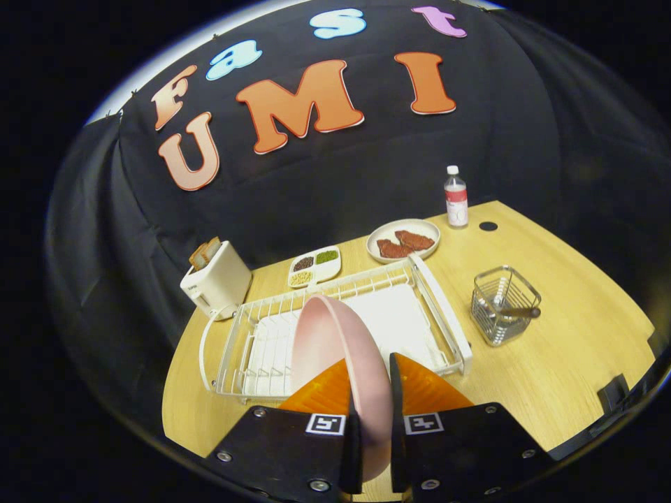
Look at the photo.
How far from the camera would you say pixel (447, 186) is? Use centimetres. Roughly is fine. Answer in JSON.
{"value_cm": 50}
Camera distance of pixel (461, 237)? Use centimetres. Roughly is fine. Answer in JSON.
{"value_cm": 51}
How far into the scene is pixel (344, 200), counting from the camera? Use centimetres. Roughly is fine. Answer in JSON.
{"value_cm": 70}
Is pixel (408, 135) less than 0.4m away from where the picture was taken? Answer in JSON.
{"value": false}
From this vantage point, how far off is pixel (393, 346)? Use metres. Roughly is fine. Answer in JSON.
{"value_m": 0.31}
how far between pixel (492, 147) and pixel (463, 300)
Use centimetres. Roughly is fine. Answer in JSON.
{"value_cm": 62}
